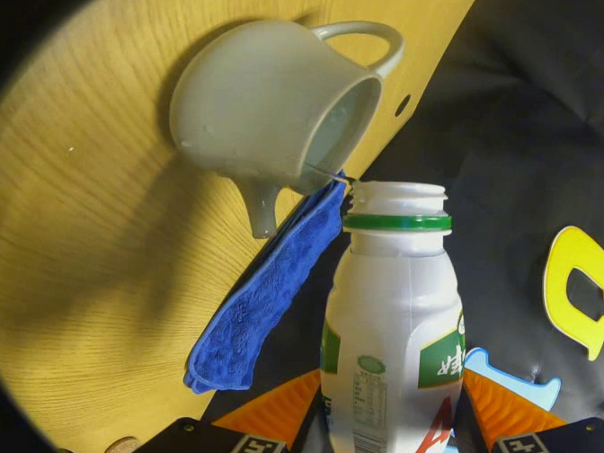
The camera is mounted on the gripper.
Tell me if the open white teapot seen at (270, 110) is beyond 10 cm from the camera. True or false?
False
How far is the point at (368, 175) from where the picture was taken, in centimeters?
Maybe 57.8 cm.
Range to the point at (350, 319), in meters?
Its depth is about 0.085 m.
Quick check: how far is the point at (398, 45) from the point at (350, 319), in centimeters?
The distance is about 13.0 cm.
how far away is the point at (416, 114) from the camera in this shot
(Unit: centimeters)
Close to 55.7 cm.
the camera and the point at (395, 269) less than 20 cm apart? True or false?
True
